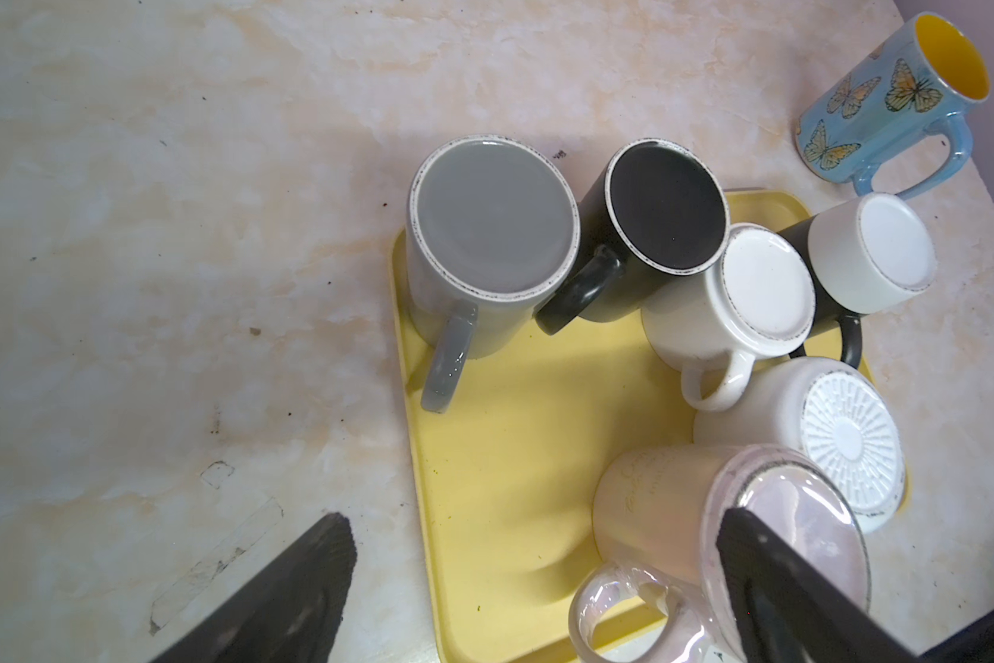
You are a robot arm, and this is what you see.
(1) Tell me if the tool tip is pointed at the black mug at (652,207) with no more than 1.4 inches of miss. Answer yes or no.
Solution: No
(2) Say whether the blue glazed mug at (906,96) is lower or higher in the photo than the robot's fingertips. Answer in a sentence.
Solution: The blue glazed mug at (906,96) is higher in the photo.
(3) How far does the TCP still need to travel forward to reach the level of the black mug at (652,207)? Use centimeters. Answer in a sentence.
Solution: In the gripper's forward direction, the gap from the tips to the black mug at (652,207) measures 15.9 centimeters.
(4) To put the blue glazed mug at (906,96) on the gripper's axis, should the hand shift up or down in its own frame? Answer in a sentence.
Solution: In gripper coordinates, the vertical direction toward the blue glazed mug at (906,96) is up.
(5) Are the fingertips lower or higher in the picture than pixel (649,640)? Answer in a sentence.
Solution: In the picture, the fingertips appear higher than pixel (649,640).
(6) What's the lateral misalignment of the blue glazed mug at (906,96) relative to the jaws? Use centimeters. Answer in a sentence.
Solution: The side offset from the fingertips to the blue glazed mug at (906,96) works out to 30.9 centimeters to the right.
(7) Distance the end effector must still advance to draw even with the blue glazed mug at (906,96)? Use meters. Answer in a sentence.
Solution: Counting only the direction the gripper points, the blue glazed mug at (906,96) is ahead of the jaw tips by 0.300 meters.
